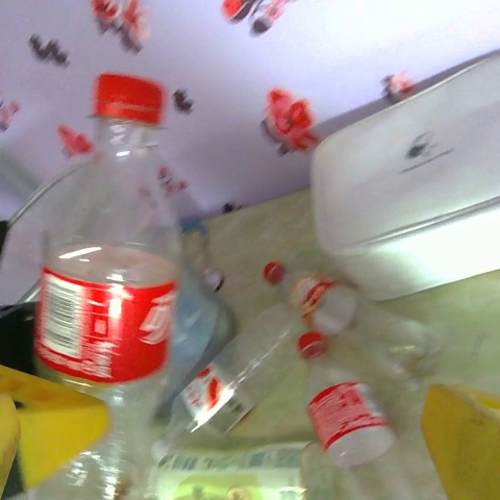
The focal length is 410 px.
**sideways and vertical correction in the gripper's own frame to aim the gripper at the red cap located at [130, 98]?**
1.4 inches left; 2.3 inches up

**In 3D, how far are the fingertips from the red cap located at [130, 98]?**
approx. 5.0 inches

